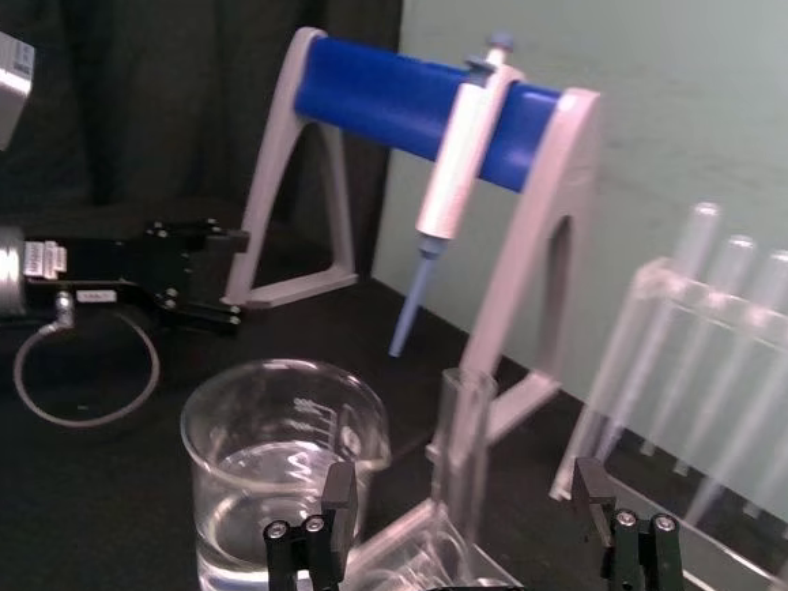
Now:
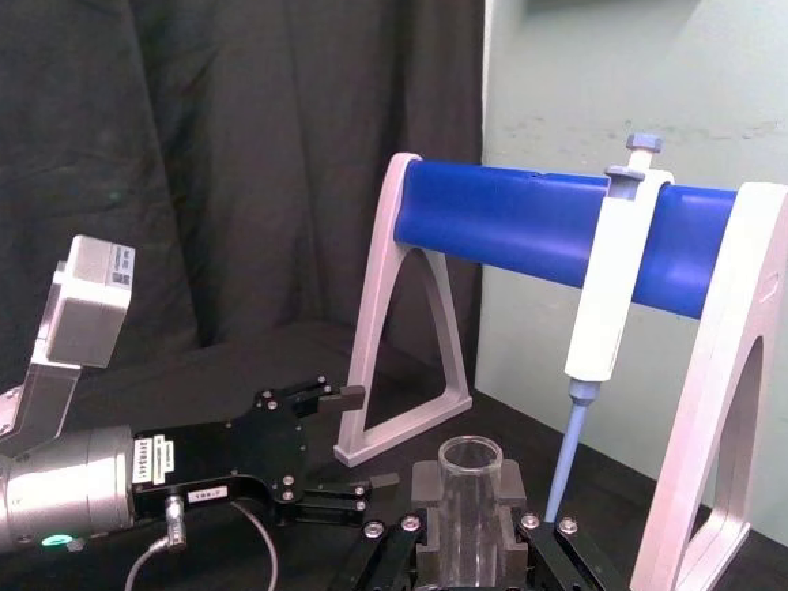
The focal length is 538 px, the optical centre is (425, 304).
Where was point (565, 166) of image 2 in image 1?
hidden
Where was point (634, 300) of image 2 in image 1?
[481, 176]
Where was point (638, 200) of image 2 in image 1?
[489, 89]
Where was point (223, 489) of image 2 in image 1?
[111, 294]
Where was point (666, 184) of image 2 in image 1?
[515, 81]
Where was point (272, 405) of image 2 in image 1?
[162, 233]
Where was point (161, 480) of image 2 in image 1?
[52, 275]
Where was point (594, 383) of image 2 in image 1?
[438, 239]
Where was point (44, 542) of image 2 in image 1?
out of view
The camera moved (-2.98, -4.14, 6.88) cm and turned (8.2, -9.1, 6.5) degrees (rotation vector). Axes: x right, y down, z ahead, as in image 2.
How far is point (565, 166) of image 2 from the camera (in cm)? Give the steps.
Match in image 1: hidden, so can't triangulate
Estimated depth: about 80.7 cm
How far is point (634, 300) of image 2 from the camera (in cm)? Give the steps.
Match in image 1: (481, 176)
Lens distortion: small
With the camera's turn undone = (481, 176) rotated by (-8.2, 9.1, -6.5) degrees = (556, 242)
Shift in x = 556 - 634 = -78 px
Pixels from centre = 556 - 425 = 131 px
Depth = (focal length * move right - pixels from centre * move ahead) / shift = (538 * (-2.98) - 131 * 6.88) / (-78) = (-1603.24 - 901.28) / (-78) = -2504.52 / (-78) = 32.1 cm
